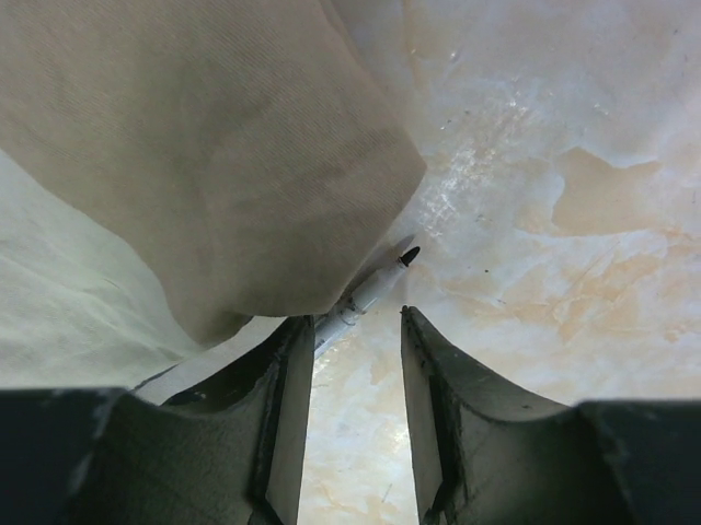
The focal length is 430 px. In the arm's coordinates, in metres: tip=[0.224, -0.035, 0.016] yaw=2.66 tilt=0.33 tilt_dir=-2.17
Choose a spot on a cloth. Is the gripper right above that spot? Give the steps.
Cloth: at (222, 131)
Where the gripper would land: (358, 318)
Gap right in the image ≈ -0.026 m
Gap up in the image ≈ 0.074 m
Image right, in the arm's axes = (cos(yaw), sin(yaw)) = (cos(2.66), sin(2.66)) = (-0.886, 0.463)
Image up, in the arm's axes = (-sin(yaw), cos(yaw)) = (-0.463, -0.886)
Move = gap right × image right + gap up × image up = -0.026 × (-0.886, 0.463) + 0.074 × (-0.463, -0.886) = (-0.011, -0.078) m
Goal = tip + move = (0.224, -0.035) + (-0.011, -0.078) = (0.213, -0.113) m
Length of the move = √((-0.011)² + (-0.078)²) = 0.079 m
Lined up (within 0.02 m)? 0.079 ≥ 0.02, so no
